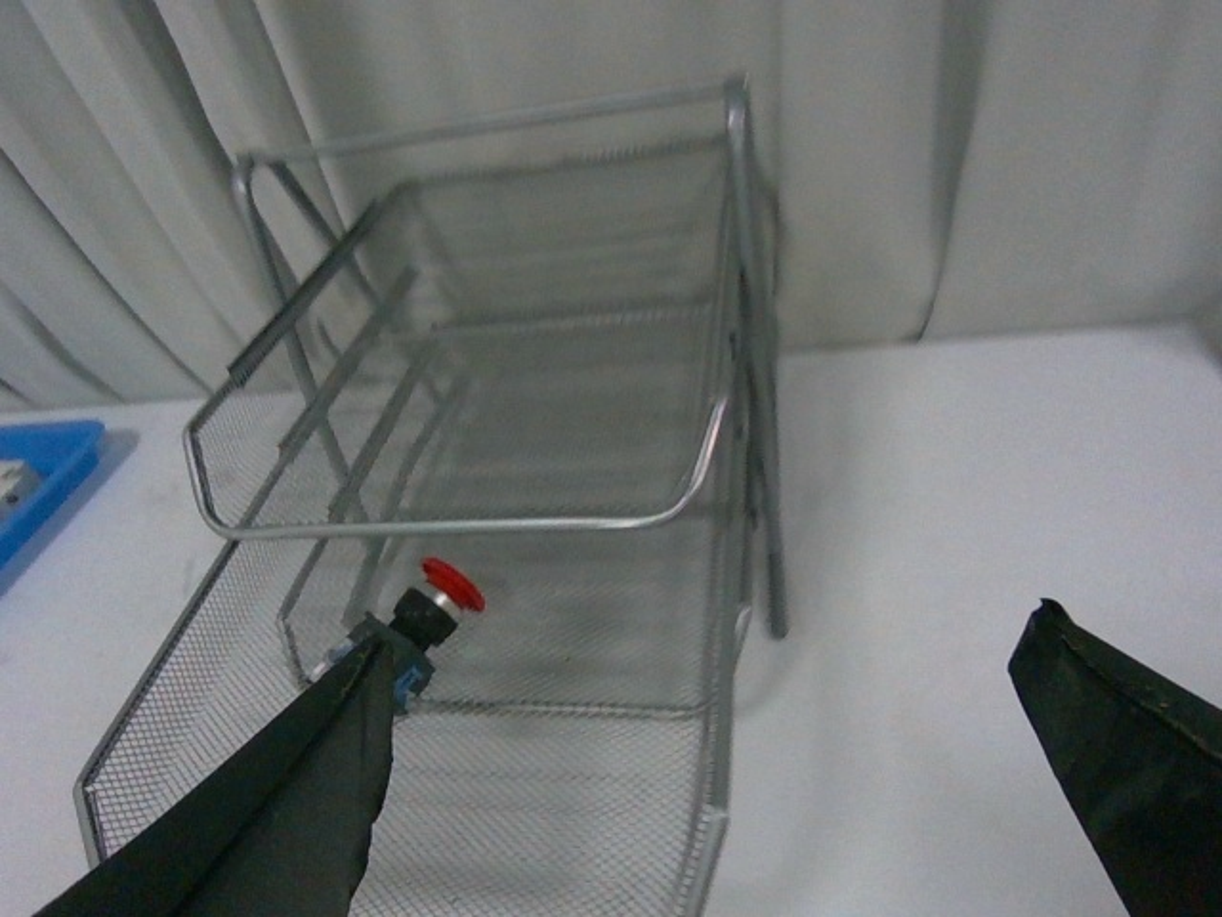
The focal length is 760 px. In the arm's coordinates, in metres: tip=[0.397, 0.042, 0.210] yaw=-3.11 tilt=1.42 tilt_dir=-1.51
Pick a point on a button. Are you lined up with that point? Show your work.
Button: pixel (455, 581)
Going straight down, the gripper lands: below the image
Error right in the image ≈ -0.114 m
Error up in the image ≈ 0.174 m
Image right, in the arm's axes = (cos(yaw), sin(yaw)) = (cos(-3.11), sin(-3.11)) = (-1.000, -0.032)
Image up, in the arm's axes = (-sin(yaw), cos(yaw)) = (0.032, -1.000)
Move = error right × image right + error up × image up = -0.114 × (-1.000, -0.032) + 0.174 × (0.032, -1.000) = (0.120, -0.170) m
Goal = tip + move = (0.397, 0.042) + (0.120, -0.170) = (0.517, -0.128) m
Length of the move = √(0.120² + (-0.170)²) = 0.208 m
Lined up (within 0.02 m)? 0.208 ≥ 0.02, so no
